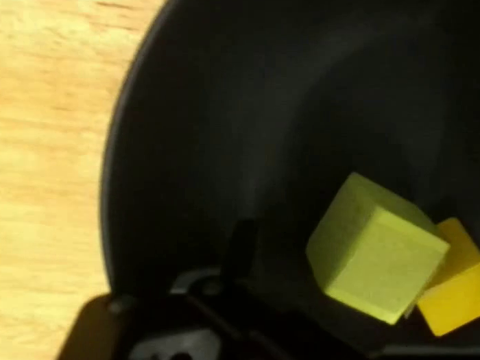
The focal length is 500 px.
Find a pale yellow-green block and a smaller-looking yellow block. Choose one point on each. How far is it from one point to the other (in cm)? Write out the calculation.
Pale yellow-green block: at (377, 247), depth ≈ 15.1 cm
Smaller-looking yellow block: at (462, 295), depth ≈ 17.1 cm
Difference across the image ≈ 3.6 cm
Depth difference = 17.1 - 15.1 = 2.0 cm
Total distance = sqrt(difference across the image^2 + depth difference^2) = sqrt(3.6^2 + 2.0^2) = 4.1 cm
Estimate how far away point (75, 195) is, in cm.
17.5
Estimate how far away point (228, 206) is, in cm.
15.4
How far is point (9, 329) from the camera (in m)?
0.190
